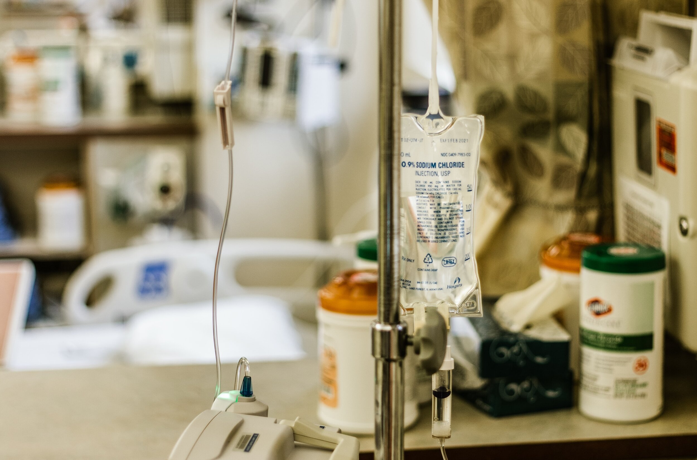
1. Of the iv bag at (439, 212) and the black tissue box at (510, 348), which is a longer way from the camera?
That's the black tissue box.
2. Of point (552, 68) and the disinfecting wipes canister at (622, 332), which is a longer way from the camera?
That's point (552, 68).
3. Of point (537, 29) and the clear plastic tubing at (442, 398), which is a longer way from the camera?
That's point (537, 29).
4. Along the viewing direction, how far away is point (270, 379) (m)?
1.353 m.
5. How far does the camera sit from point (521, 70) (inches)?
Somewhere near 56.2 in.
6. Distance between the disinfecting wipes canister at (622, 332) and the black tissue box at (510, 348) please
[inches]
Around 4.7 in, point to point.
